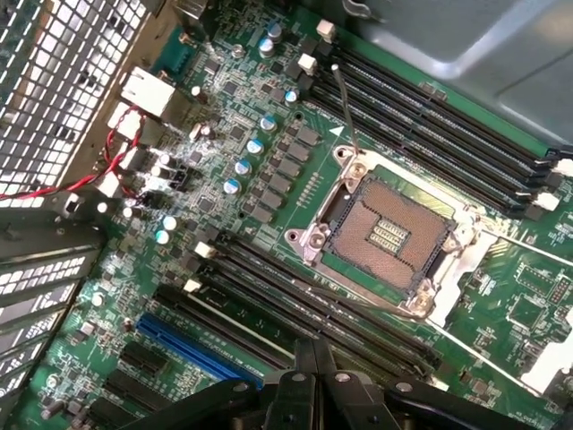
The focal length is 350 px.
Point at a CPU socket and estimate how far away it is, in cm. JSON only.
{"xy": [385, 235], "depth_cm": 20.5}
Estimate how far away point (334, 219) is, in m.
0.206
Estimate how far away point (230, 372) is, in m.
0.202
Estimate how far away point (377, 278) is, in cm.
20.4
